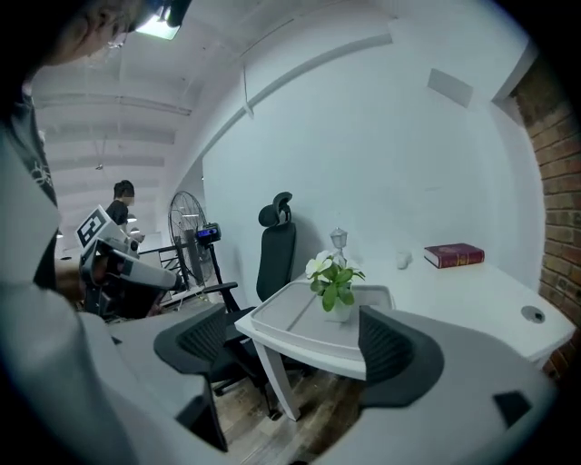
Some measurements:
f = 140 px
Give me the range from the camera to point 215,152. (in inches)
51.0 inches from the camera.
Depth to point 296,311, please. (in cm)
Depth: 30.9 centimeters.
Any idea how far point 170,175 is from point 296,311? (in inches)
I get 147.0 inches.
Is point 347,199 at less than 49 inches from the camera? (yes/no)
yes
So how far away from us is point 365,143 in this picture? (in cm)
Looks like 56.9 centimeters.
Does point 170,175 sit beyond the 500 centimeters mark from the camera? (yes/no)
no
